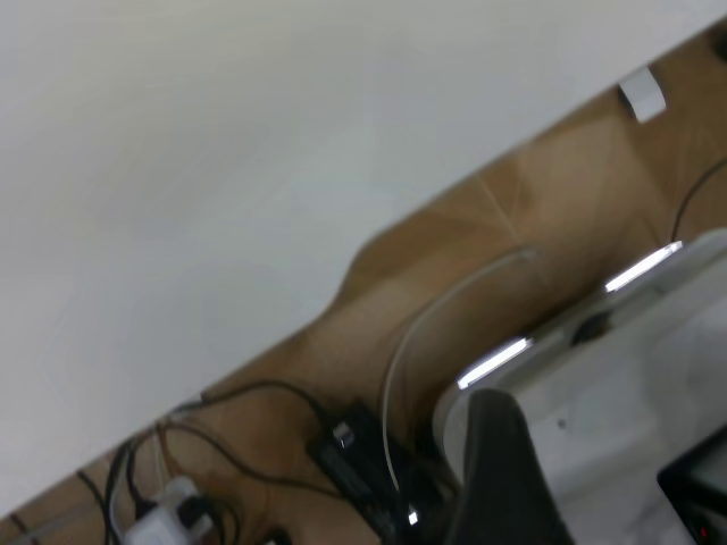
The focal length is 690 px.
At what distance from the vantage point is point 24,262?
364mm

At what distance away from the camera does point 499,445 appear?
10.4 centimetres

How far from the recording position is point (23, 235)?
1.198 ft

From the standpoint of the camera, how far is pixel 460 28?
0.389 metres

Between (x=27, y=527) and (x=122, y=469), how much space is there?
19.6cm

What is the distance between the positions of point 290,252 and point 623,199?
50.08 inches

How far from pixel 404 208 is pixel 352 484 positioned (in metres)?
1.048

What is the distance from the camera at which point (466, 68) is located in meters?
0.388

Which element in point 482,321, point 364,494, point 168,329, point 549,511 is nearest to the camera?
point 549,511

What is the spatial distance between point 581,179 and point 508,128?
1.162 metres

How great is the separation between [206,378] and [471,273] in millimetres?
1116

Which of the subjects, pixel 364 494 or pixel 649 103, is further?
pixel 649 103

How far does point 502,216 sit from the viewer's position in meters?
1.455

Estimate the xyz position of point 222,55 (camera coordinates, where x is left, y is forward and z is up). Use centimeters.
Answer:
(8.0, 37.8, 12.2)

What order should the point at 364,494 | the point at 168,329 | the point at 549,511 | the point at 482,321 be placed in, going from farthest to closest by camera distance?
the point at 482,321
the point at 364,494
the point at 168,329
the point at 549,511

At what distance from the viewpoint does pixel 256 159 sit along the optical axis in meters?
0.377

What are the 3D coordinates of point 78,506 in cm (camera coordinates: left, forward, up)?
(55.0, 132.3, -42.7)

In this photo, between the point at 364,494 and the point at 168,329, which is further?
the point at 364,494

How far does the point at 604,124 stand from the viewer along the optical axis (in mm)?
1493

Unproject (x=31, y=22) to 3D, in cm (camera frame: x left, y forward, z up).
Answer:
(17.9, 37.1, 13.7)

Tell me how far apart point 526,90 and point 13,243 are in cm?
28.7

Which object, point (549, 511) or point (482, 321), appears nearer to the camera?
point (549, 511)

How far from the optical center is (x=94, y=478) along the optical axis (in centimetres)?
133.3
